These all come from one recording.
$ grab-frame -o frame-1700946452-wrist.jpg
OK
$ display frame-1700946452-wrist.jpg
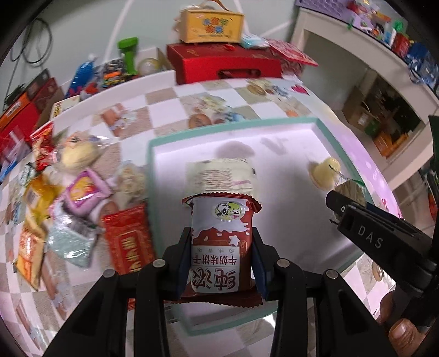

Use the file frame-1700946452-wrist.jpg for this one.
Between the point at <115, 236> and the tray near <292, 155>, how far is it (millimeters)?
roughly 269 millimetres
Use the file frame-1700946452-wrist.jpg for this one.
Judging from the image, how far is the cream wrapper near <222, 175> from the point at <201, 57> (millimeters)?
roughly 369 millimetres
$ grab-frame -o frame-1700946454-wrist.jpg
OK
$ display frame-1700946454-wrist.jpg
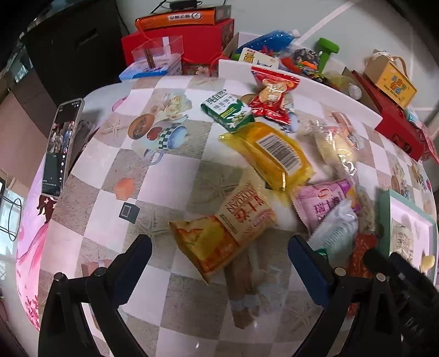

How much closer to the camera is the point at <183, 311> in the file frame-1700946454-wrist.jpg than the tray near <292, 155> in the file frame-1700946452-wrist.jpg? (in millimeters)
106 millimetres
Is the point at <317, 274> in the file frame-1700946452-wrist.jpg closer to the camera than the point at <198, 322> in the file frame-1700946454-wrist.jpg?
yes
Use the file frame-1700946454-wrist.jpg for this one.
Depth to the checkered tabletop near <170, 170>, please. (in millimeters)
roughly 197 millimetres
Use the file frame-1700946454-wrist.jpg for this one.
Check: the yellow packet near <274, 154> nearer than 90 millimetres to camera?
no
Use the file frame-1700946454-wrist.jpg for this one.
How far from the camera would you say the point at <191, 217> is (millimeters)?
roughly 176 millimetres
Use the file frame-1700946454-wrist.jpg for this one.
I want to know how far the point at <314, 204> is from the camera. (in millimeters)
roughly 155 millimetres
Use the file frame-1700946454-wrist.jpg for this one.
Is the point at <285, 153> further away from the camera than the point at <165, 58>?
no
